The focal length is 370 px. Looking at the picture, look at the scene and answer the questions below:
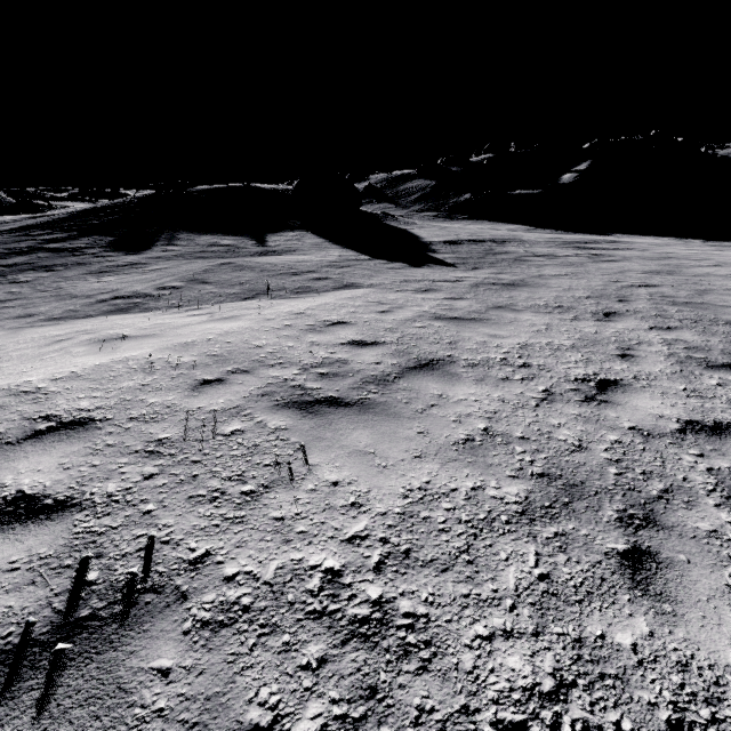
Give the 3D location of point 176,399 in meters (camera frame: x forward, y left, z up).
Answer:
(3.83, 1.98, -0.35)

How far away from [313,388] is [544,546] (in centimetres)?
271

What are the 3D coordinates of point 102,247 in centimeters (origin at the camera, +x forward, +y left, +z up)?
(1764, 1271, 571)

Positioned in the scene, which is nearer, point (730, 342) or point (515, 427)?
point (515, 427)

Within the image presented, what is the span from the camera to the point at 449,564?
2197mm

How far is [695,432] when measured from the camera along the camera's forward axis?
3.64 metres

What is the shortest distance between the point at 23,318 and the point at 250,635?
11.0 metres

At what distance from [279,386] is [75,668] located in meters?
2.86

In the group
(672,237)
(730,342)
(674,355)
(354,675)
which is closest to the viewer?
(354,675)

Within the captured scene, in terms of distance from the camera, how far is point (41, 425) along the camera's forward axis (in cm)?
327

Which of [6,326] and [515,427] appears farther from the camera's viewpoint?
[6,326]

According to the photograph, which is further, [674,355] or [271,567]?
[674,355]

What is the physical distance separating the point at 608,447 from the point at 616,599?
1665 millimetres

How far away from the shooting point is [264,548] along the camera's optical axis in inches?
87.3

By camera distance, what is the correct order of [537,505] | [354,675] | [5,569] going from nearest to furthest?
[354,675] → [5,569] → [537,505]

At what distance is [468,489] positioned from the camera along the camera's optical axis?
283 centimetres

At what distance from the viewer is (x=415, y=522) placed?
2486 millimetres

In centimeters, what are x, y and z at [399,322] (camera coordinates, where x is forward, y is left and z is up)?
(675, -62, 79)

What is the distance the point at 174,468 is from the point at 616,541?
3217 mm

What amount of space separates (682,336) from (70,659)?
8678mm

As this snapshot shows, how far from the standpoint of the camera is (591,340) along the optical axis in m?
6.18

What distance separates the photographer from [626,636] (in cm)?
187

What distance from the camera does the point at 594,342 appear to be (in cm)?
612
